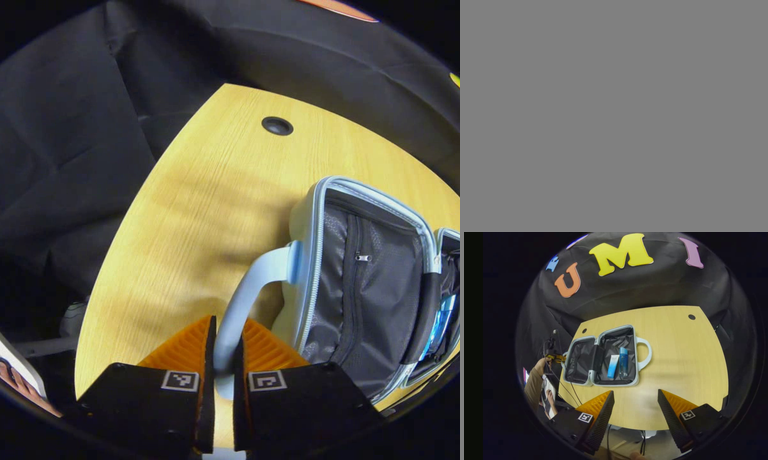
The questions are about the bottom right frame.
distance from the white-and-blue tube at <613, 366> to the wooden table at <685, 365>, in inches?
Somewhere around 13.4 in.
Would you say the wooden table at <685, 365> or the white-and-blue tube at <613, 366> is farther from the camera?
The more distant is the white-and-blue tube.
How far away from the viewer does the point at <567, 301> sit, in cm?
Approximately 75.3 cm.
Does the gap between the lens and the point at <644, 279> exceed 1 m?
No.
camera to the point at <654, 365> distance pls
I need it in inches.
16.3 in, roughly.
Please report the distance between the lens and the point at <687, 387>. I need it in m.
Approximately 0.288 m.
